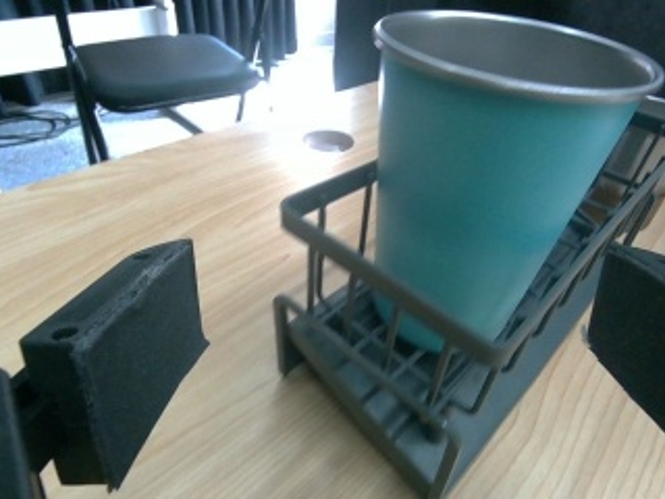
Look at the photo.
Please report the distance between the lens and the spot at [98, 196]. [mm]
343 millimeters
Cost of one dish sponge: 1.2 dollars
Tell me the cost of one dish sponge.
1.2 dollars
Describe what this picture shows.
A teal metal cup stands in a dark wire rack on a wooden table, with black gripper fingers at the edges and a black chair in the background.
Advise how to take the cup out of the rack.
Grip it gently by its sides and lift it straight up until it clears the rack's rails.
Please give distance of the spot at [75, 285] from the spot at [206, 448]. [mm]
136 millimeters
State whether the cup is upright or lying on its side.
The cup is upright.
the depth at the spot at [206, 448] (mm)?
198 millimeters
